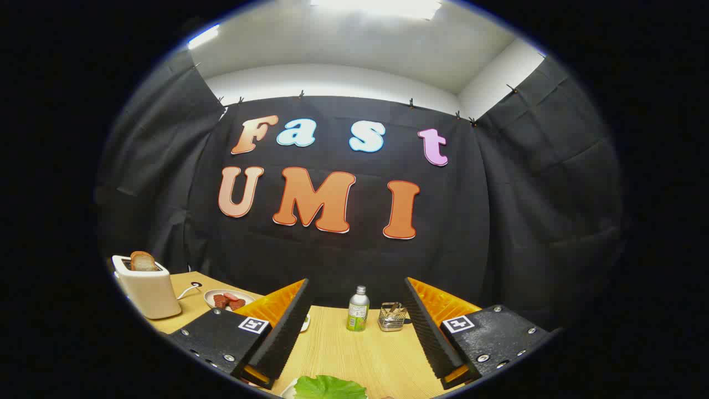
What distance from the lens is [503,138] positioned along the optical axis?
0.778 meters

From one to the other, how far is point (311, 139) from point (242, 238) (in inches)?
27.74

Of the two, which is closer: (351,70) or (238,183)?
(238,183)

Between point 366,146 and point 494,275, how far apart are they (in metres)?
1.038

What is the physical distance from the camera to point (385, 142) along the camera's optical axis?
0.925 meters

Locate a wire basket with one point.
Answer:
(392, 317)

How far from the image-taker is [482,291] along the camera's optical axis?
2.301ft

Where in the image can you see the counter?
(360,354)

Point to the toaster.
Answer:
(147, 288)

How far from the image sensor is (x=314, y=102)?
3.295 ft

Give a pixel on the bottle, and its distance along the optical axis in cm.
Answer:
(358,309), 43.8 cm

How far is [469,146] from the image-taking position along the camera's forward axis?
942mm

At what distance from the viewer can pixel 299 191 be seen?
833mm

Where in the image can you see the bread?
[144, 261]

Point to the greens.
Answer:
[328,387]

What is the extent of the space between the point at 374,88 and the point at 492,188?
1397 mm

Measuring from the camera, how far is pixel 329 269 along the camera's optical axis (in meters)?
0.752

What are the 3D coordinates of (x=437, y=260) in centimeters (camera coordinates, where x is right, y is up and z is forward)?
(36.5, -28.8, 77.1)

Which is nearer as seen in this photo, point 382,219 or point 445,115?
point 382,219

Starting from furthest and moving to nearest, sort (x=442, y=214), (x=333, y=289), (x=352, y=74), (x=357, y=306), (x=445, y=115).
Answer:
1. (x=352, y=74)
2. (x=445, y=115)
3. (x=442, y=214)
4. (x=333, y=289)
5. (x=357, y=306)

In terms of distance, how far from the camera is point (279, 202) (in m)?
0.823

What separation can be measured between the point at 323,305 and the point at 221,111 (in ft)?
5.888

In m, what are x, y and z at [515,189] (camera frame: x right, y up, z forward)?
(0.823, 0.103, 0.693)
